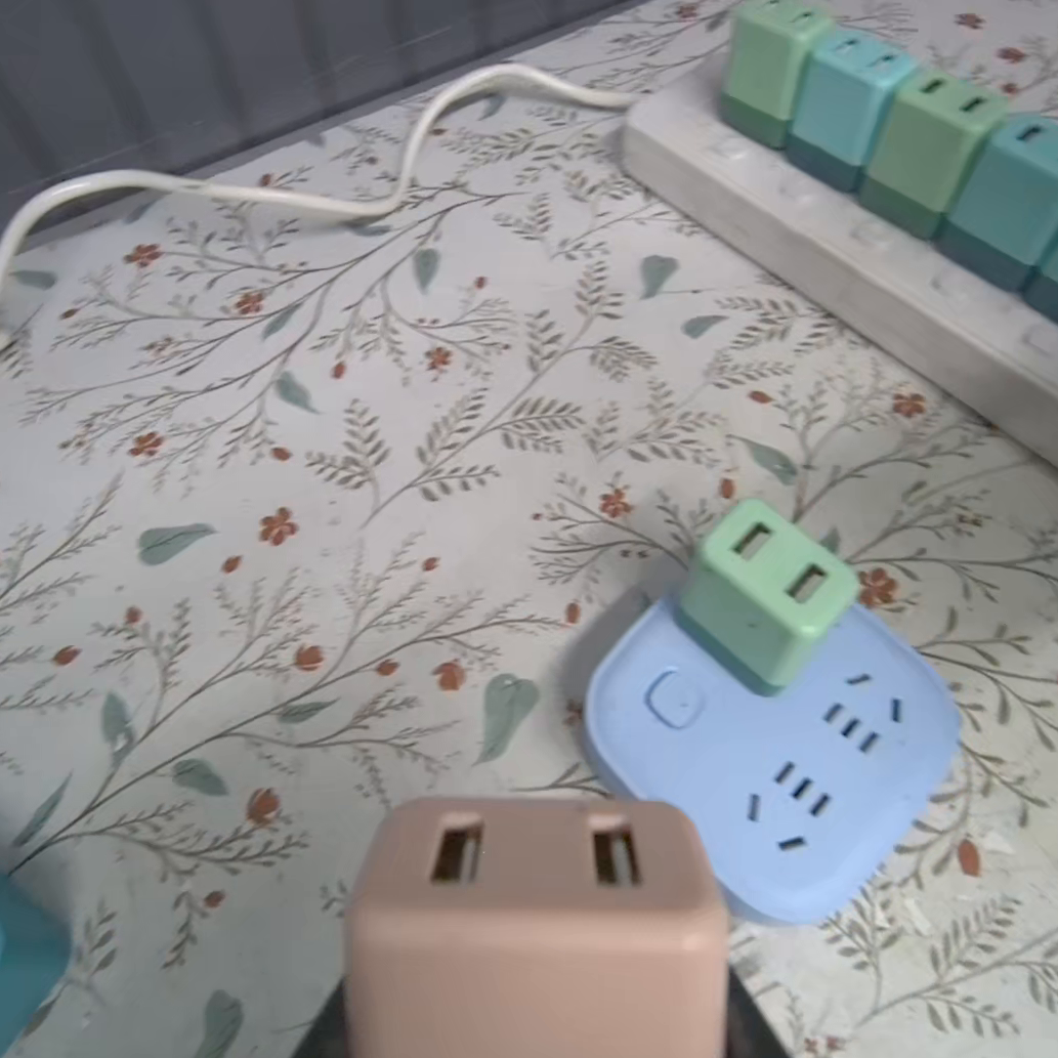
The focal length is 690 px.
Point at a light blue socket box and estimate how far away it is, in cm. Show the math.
Position in the image: (856, 69)
Edge pixels: (801, 85), (879, 124)
Apparent size = sqrt((879 - 801)**2 + (124 - 85)**2) = 87 px
Physical size ~ 3.8 cm
Depth = focal length * physical size / apparent size = 690 * 3.8 / 87 = 30.1 cm
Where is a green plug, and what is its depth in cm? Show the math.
Position in the image: (768, 593)
Edge pixels: (697, 549), (820, 642)
Apparent size = sqrt((820 - 697)**2 + (642 - 549)**2) = 154 px
Physical size ~ 3.9 cm
Depth = focal length * physical size / apparent size = 690 * 3.9 / 154 = 17.5 cm
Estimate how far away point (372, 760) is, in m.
0.248
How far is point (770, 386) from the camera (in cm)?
31.3
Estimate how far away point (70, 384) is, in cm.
33.5
